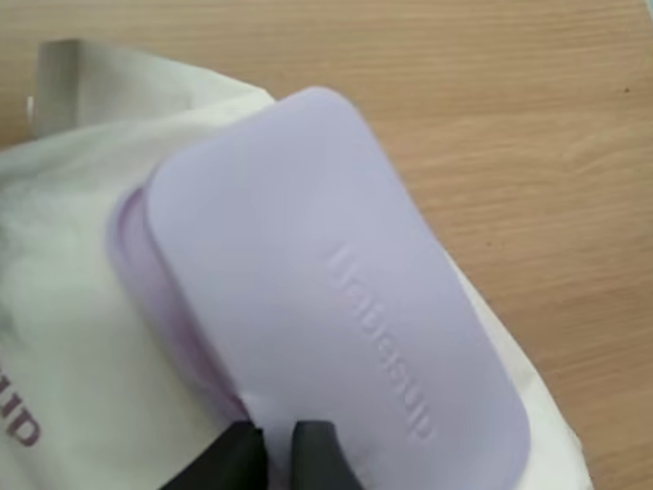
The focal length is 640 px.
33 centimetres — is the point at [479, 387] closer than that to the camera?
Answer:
Yes.
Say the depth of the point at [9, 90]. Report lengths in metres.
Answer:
About 0.223 metres.
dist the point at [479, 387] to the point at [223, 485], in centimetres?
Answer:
About 6.7 centimetres.
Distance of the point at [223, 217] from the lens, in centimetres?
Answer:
About 11.7 centimetres.
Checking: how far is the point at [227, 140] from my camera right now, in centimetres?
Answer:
About 12.1 centimetres.
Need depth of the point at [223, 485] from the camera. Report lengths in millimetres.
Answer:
About 88 millimetres.
